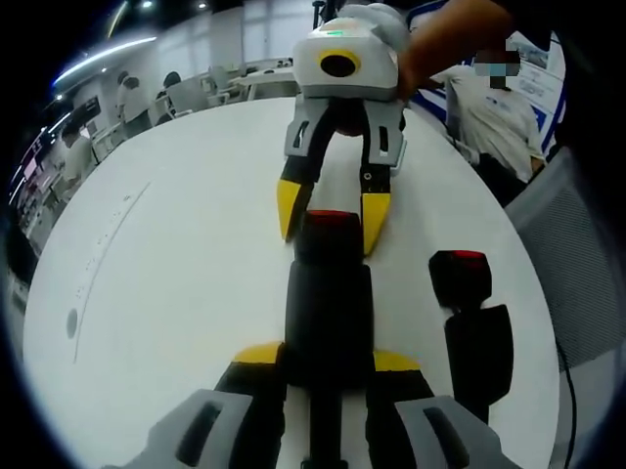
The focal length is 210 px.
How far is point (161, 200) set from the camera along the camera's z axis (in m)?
0.21

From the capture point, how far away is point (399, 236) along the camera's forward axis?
184 mm

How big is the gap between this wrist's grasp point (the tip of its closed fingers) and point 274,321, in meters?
0.04

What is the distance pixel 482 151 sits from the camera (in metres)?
0.66

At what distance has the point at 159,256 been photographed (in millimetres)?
158

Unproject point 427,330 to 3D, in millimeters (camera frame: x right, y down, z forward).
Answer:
(79, 59, 132)

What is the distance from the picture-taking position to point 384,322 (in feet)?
0.45

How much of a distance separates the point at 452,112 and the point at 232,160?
1.08 m

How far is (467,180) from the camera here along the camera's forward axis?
0.27 metres

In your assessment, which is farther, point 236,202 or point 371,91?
point 236,202

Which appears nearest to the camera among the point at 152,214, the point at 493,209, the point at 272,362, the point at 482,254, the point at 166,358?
the point at 272,362

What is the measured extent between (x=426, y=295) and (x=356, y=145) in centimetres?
25.2

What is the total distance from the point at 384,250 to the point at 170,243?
0.679ft

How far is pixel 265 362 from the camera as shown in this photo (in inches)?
3.33

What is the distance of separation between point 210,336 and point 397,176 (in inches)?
10.56

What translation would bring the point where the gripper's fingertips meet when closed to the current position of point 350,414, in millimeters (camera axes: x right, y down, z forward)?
(14, 43, -18)

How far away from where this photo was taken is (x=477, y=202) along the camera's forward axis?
0.768 feet

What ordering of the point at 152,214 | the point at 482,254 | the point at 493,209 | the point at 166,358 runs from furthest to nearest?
the point at 493,209 > the point at 152,214 > the point at 482,254 > the point at 166,358

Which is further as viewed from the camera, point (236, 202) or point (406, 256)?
point (236, 202)

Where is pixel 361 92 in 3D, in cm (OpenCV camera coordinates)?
(3.1, -12.6, 12.7)

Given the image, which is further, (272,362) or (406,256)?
(406,256)

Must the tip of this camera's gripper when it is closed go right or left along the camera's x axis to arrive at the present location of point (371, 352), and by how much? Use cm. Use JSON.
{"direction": "right", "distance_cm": 2.2}

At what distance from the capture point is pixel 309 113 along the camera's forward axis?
0.15 meters

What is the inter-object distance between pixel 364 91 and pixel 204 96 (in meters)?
3.95

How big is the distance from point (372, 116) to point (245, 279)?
167 millimetres

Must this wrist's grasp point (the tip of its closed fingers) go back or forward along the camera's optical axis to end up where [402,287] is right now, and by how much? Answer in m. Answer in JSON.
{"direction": "forward", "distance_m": 0.038}

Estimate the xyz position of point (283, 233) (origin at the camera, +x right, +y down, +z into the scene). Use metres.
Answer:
(-0.033, -0.015, 0.171)
